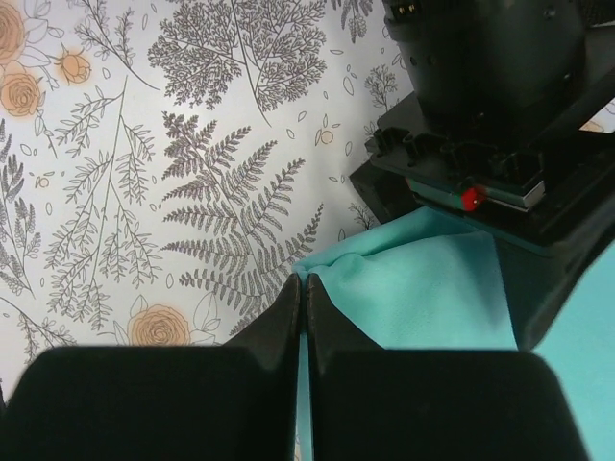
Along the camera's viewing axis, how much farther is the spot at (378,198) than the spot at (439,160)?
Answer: ~4.9 cm.
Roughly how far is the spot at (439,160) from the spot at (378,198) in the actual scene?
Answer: ~5.1 cm.
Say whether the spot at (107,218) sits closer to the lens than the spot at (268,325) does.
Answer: No.
